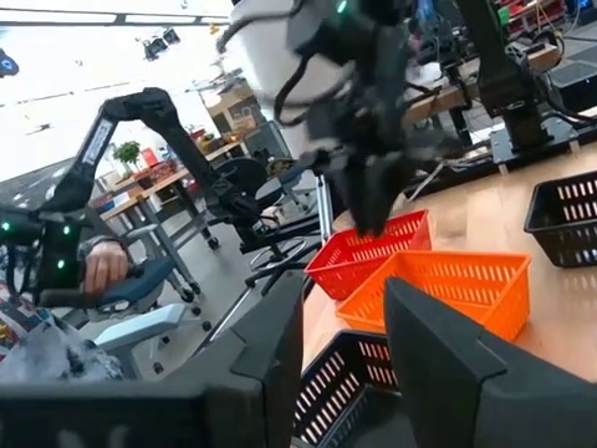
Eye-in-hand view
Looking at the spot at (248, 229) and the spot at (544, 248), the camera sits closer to the spot at (544, 248).
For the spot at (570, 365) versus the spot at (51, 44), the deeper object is the spot at (51, 44).
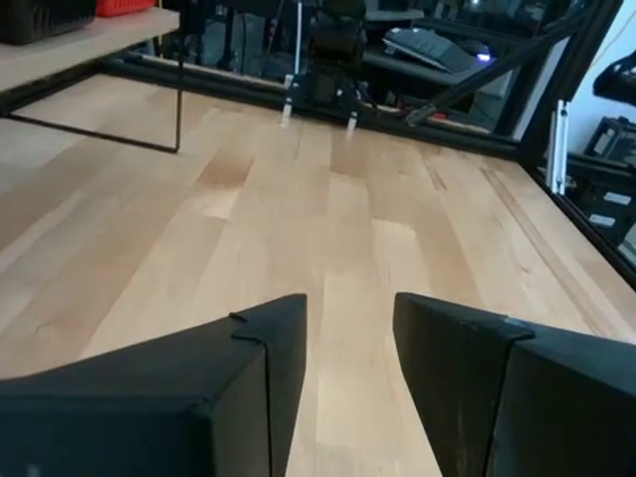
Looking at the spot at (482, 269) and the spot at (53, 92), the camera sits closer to the spot at (482, 269).
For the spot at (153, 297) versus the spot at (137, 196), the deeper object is the spot at (137, 196).
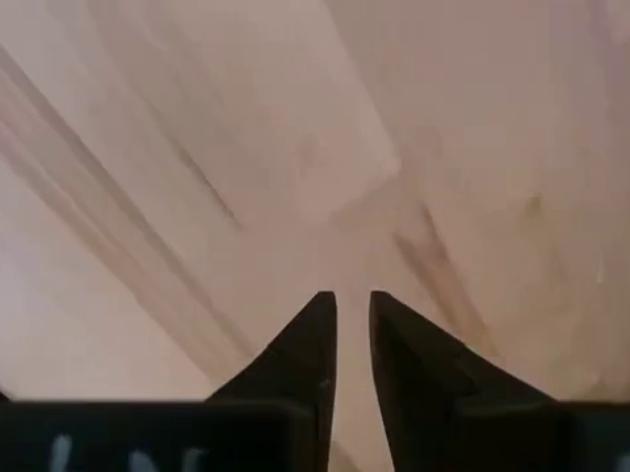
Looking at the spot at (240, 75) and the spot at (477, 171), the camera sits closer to the spot at (240, 75).
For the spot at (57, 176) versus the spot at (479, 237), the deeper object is the spot at (479, 237).
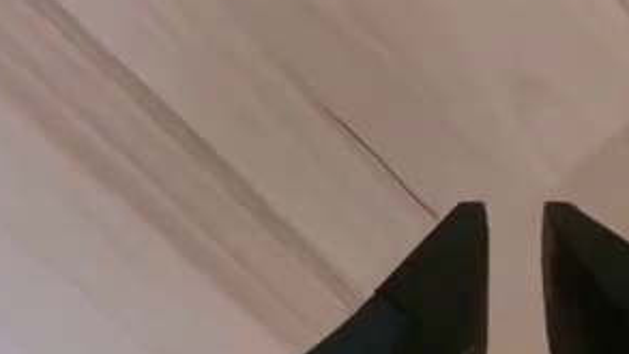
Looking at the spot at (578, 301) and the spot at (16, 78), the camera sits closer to the spot at (578, 301).
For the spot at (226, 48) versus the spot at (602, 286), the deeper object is the spot at (226, 48).
